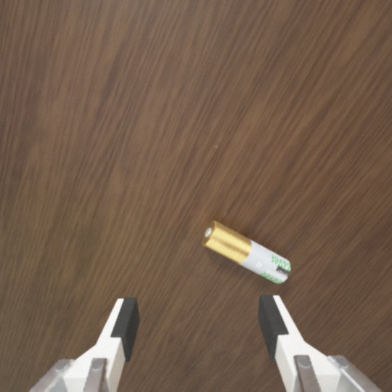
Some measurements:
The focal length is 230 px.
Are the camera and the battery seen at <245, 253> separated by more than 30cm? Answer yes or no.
No.

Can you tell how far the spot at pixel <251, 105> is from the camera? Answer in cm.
16cm.

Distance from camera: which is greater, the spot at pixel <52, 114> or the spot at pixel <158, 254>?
The spot at pixel <158, 254>.

